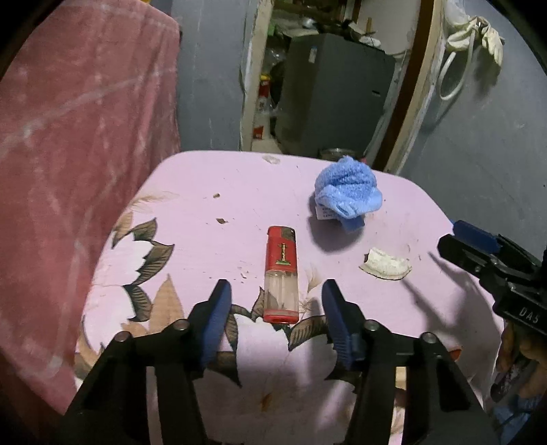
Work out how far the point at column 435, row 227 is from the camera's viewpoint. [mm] The depth is 240 mm.
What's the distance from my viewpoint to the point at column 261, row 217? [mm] About 195 mm.
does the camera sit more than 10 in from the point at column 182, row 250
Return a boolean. false
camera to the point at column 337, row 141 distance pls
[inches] Depth: 44.4 in.
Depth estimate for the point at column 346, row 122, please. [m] 1.049 m or so.
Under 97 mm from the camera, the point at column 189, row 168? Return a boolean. false
